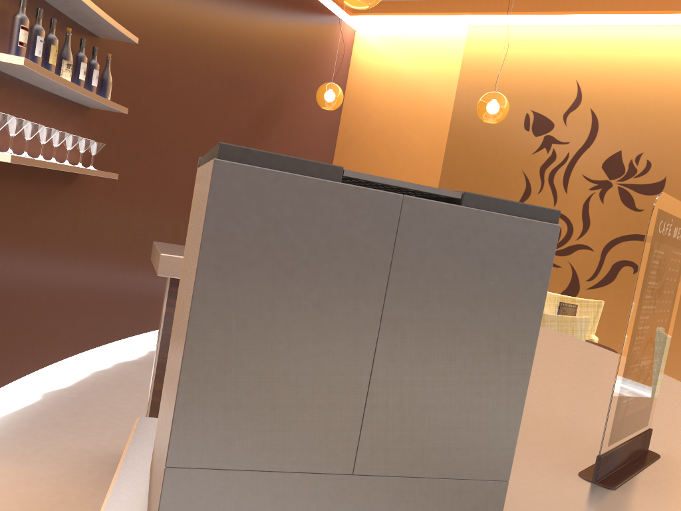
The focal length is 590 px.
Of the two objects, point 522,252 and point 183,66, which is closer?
point 522,252

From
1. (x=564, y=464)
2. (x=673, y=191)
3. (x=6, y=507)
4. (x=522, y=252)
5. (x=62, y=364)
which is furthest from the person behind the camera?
(x=673, y=191)

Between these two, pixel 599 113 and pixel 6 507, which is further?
pixel 599 113

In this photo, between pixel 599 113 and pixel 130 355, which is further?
pixel 599 113

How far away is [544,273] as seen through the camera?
0.46m

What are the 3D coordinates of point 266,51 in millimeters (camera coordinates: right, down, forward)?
(-771, -2119, 6130)

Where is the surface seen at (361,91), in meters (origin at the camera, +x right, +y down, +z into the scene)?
(0.27, -2.14, 7.68)

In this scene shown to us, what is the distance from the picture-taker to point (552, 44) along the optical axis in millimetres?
6558

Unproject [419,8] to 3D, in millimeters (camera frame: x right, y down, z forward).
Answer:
(923, -2860, 6846)

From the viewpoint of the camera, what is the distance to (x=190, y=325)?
392 millimetres

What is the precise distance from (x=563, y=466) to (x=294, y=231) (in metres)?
0.67

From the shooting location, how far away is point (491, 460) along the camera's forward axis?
18.5 inches

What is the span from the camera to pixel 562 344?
2.00 metres

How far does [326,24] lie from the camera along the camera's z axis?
7.11 metres

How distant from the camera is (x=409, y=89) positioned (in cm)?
736

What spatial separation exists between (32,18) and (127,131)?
132 centimetres

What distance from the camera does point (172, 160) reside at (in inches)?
197

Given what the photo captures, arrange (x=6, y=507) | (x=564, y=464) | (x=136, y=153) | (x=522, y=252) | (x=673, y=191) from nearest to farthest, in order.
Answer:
(x=522, y=252)
(x=564, y=464)
(x=6, y=507)
(x=136, y=153)
(x=673, y=191)

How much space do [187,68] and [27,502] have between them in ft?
11.8

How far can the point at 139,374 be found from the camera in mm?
4313

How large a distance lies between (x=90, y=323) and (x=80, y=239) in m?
0.69

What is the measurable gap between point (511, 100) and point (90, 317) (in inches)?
198

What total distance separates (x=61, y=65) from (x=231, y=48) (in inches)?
103
